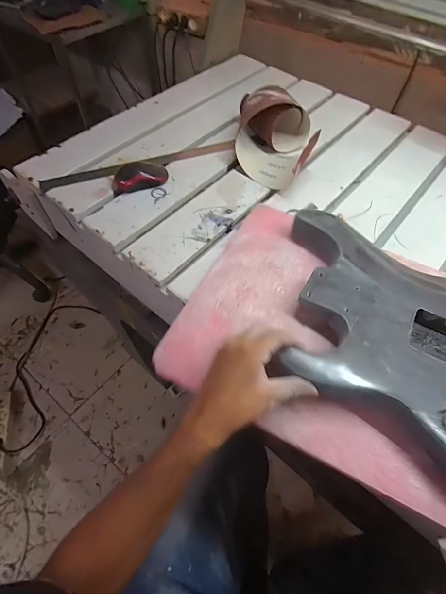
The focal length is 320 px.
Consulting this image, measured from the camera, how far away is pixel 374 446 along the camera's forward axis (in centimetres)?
35.6

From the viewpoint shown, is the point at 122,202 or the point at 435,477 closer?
the point at 435,477

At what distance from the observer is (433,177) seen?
2.074 feet

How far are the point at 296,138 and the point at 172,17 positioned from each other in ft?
2.663

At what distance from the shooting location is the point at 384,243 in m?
0.535

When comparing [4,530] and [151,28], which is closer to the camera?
[4,530]

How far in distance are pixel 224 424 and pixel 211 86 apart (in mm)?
770

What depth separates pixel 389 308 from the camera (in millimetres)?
399

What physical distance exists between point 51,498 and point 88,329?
0.592 metres

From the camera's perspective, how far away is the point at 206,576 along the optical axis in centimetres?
47.8

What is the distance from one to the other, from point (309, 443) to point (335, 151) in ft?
1.899

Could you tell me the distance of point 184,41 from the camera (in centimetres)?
110.1

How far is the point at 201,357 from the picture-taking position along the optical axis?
418 mm

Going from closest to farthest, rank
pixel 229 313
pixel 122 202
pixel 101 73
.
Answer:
pixel 229 313
pixel 122 202
pixel 101 73

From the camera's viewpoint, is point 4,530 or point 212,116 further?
point 4,530

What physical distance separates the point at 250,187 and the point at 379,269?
285 mm

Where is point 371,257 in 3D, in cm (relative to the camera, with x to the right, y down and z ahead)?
(20.5, -5.4, 44.4)

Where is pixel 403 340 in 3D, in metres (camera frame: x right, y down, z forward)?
(0.211, 0.052, 0.376)

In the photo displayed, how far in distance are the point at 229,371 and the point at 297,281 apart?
20.2 centimetres

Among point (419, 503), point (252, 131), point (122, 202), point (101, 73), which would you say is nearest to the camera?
point (419, 503)

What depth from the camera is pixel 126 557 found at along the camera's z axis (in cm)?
31.5

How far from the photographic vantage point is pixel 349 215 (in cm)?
56.5

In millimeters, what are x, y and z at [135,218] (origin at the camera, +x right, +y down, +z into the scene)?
(-148, -134, 544)
